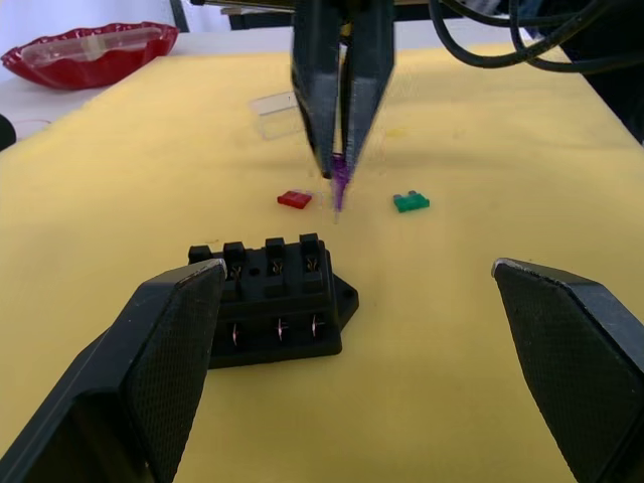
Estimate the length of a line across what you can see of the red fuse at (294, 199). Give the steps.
Physical span ≈ 1.8 cm
Opposite edges: (280, 196), (308, 202)
Span in pixels = √((308 - 280)² + (202 - 196)²) = 29 px
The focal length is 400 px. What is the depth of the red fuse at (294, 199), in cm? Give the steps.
Distance = focal length × physical span / span in pixels = 400 × 1.8 / 29 = 24.8 cm
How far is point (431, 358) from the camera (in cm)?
14.9
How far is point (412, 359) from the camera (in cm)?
15.1
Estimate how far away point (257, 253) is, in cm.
17.2
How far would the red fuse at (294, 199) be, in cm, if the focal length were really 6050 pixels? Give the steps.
Distance = focal length × physical span / span in pixels = 6050 × 1.8 / 29 = 375.5 cm
